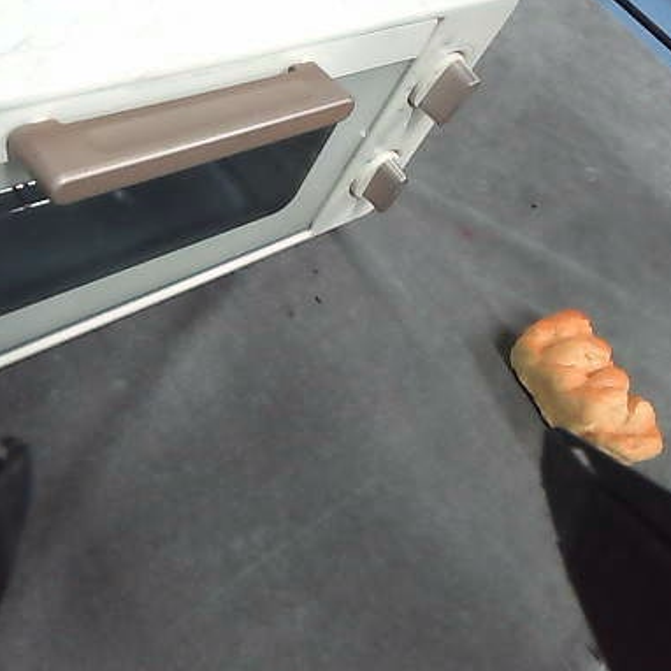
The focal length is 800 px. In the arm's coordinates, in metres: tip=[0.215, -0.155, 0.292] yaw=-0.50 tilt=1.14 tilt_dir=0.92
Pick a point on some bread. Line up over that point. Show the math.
Bread: pixel (582, 394)
Spot straight below the gripper: below the picture
Gap right in the picture ~ 0.257 m
Gap up in the picture ~ 0.213 m
Picture right, in the arm's axes = (cos(yaw), sin(yaw)) = (cos(-0.50), sin(-0.50)) = (0.878, -0.479)
Picture up, in the arm's axes = (-sin(yaw), cos(yaw)) = (0.479, 0.878)
Move = gap right * picture right + gap up * picture up = 0.257 * (0.878, -0.479) + 0.213 * (0.479, 0.878) = (0.328, 0.064) m
Goal = tip + move = (0.215, -0.155) + (0.328, 0.064) = (0.543, -0.091) m
Length of the move = sqrt(0.328**2 + 0.064**2) = 0.334 m
Lined up before the move (within 0.02 m)? 0.334 >= 0.02, so no
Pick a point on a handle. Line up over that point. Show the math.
Handle: pixel (106, 153)
Spot straight below the gripper: below the picture
Gap right in the picture ~ -0.041 m
Gap up in the picture ~ 0.135 m
Picture right, in the arm's axes = (cos(yaw), sin(yaw)) = (cos(-0.50), sin(-0.50)) = (0.878, -0.479)
Picture up, in the arm's axes = (-sin(yaw), cos(yaw)) = (0.479, 0.878)
Move = gap right * picture right + gap up * picture up = -0.041 * (0.878, -0.479) + 0.135 * (0.479, 0.878) = (0.029, 0.138) m
Goal = tip + move = (0.215, -0.155) + (0.029, 0.138) = (0.244, -0.017) m
Length of the move = sqrt(0.029**2 + 0.138**2) = 0.141 m
Lined up before the move (within 0.02 m)? 0.141 >= 0.02, so no
